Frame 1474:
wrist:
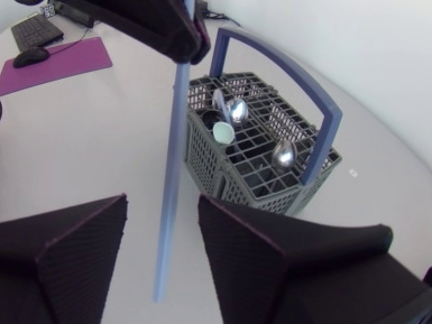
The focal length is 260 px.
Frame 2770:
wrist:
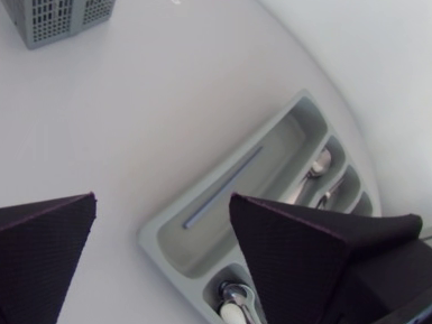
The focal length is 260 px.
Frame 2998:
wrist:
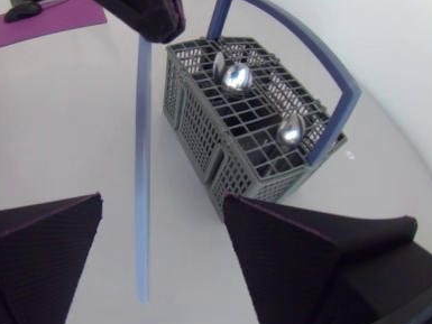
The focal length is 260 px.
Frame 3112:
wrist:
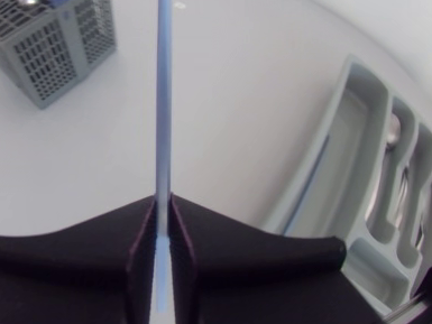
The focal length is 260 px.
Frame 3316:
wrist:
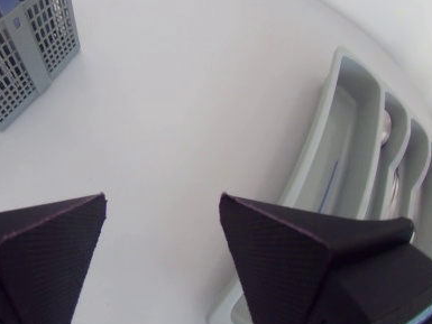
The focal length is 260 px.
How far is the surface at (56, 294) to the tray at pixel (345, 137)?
34.4 cm
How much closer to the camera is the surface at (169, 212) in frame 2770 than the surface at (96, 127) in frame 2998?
10.0 cm
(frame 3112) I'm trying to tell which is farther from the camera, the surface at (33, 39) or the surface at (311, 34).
the surface at (311, 34)
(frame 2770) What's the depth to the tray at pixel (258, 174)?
37.5 cm
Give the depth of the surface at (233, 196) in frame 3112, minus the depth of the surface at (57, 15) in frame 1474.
-64.0 cm
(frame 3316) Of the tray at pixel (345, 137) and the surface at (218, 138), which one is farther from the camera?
the tray at pixel (345, 137)
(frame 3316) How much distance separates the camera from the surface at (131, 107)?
24.8 cm
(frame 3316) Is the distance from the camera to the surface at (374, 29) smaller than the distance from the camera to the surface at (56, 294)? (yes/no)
no
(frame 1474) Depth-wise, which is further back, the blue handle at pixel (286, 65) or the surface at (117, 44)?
the surface at (117, 44)
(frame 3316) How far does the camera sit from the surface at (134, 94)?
25.3 cm
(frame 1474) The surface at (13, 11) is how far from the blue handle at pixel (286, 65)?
287.4 cm
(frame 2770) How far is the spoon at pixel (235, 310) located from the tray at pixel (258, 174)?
19.3 cm
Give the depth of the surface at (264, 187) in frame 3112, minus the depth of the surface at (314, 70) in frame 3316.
-7.2 cm
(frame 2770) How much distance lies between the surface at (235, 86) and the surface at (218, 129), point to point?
9.4 cm
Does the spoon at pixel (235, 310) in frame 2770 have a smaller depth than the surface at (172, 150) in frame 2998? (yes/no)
yes
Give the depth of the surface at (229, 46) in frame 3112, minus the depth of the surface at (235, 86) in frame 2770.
-5.4 cm
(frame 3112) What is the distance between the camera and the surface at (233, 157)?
28.0 cm
